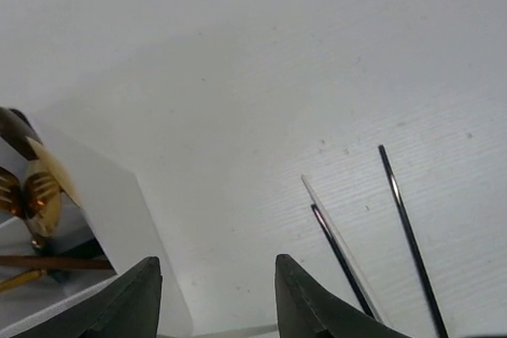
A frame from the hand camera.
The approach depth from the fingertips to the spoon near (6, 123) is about 8.0cm.
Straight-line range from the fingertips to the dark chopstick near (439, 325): 20.6cm.
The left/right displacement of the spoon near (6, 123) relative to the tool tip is 10.2cm to the left.
